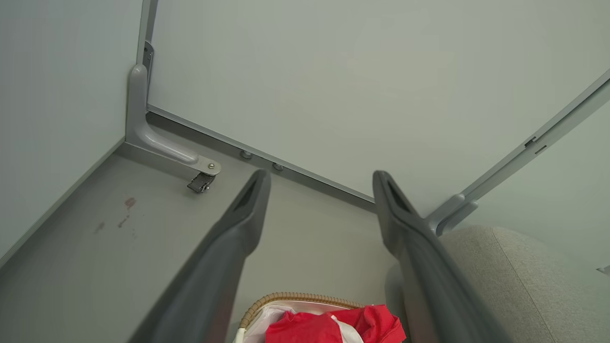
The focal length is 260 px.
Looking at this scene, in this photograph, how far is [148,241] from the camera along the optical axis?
1.682 ft

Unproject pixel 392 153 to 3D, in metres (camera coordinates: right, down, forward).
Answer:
(0.251, -0.051, 0.708)

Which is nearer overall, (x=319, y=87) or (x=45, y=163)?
(x=45, y=163)

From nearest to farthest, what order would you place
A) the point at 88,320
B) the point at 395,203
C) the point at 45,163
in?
the point at 395,203 → the point at 45,163 → the point at 88,320

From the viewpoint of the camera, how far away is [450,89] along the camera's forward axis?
1.897ft

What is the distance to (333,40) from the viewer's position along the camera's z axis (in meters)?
0.519

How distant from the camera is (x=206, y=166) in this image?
1.993ft

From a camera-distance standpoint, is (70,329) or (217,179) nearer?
(70,329)

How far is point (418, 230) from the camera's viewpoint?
7.5 centimetres

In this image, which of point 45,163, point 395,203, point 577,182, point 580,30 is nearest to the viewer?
point 395,203

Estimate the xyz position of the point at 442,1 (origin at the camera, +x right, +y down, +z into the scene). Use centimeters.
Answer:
(26.8, -33.2, 45.9)

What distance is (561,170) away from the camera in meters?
0.716

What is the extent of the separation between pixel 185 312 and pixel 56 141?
1.433 feet

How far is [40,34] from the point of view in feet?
0.807

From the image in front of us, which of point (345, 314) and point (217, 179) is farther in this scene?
point (217, 179)

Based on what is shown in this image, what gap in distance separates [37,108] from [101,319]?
333 millimetres

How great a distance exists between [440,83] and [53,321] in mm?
848

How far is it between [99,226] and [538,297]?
2.664 ft

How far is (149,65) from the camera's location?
565mm

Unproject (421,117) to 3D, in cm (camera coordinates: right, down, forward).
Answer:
(30.0, -13.9, 62.9)

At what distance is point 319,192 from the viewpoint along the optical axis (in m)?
0.846

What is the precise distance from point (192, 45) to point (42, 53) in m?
0.317

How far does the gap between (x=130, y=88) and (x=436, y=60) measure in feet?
2.048
